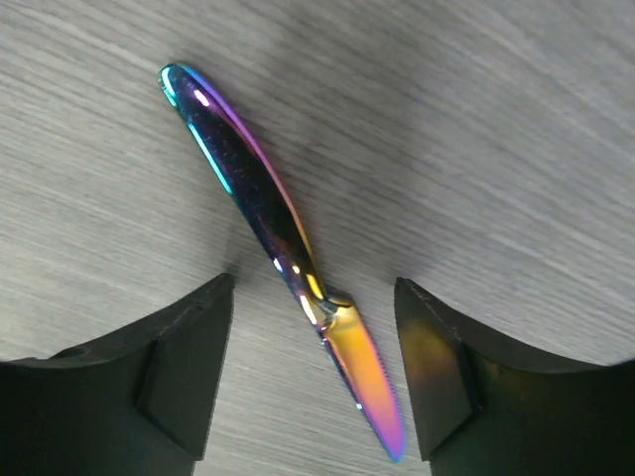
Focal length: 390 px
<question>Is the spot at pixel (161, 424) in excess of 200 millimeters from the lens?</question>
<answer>no</answer>
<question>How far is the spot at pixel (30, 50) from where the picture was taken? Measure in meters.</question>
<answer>0.109 meters</answer>
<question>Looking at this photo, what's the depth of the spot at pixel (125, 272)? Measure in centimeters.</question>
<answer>14.8 centimeters</answer>
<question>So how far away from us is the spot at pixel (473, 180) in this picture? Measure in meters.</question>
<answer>0.134 meters</answer>
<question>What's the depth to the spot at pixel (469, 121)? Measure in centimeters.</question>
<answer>12.4 centimeters</answer>
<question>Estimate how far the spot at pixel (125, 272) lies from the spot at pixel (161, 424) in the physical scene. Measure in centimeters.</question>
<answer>8.2 centimeters</answer>
